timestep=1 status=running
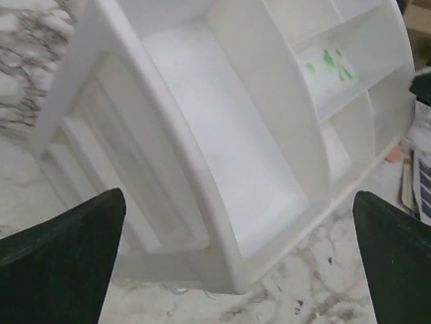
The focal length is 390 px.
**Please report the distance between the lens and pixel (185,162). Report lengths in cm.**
17.2 cm.

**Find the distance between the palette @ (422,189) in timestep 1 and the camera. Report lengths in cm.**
68.5 cm.

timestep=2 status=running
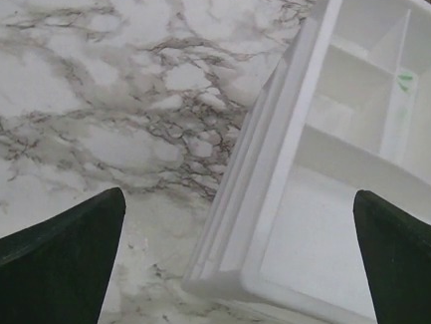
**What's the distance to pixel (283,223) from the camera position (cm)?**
25.0 cm.

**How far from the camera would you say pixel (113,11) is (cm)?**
51.7 cm.

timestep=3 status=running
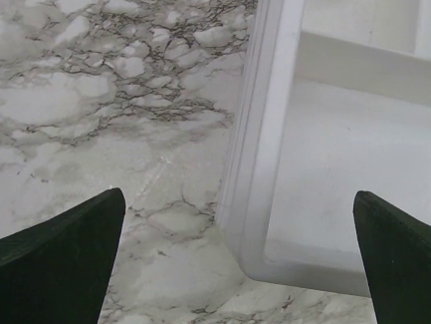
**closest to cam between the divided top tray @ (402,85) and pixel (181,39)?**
The divided top tray @ (402,85).

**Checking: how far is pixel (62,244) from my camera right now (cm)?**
10.6 cm.

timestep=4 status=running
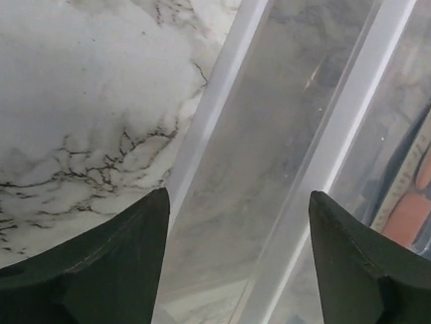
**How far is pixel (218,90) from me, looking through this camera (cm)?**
18.9 cm.

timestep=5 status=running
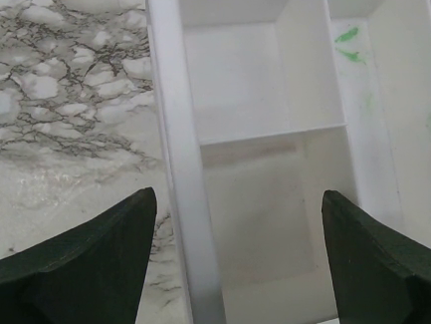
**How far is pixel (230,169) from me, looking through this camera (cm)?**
17.8 cm.

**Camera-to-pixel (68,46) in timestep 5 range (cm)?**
37.5 cm.

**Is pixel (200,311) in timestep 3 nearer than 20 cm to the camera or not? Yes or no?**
No.

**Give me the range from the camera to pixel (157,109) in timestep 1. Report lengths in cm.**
16.9 cm.

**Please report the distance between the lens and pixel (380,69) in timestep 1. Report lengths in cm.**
30.2 cm.

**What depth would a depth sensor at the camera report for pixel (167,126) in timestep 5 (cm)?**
12.0 cm.

